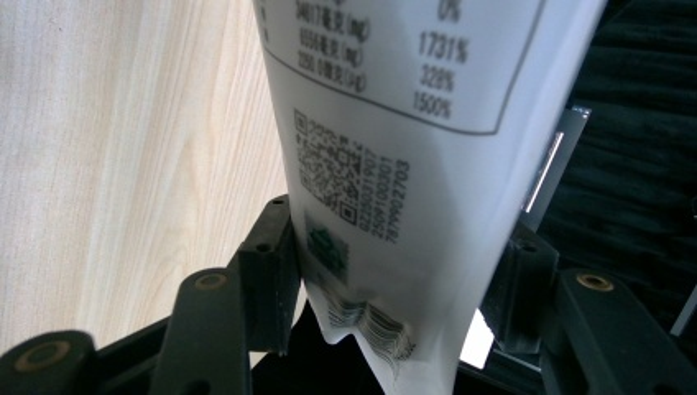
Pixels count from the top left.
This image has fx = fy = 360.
**Question:** Can you tell me which is farther away, pixel x=656, y=111 or the pouch at x=395, y=165?
**Answer:** pixel x=656, y=111

**Question:** Pixel x=60, y=147 or pixel x=189, y=183, farther from camera?
**Answer:** pixel x=189, y=183

**Question:** how far between the pouch at x=395, y=165 and pixel x=60, y=147
Measure in inches.
**Answer:** approx. 6 inches

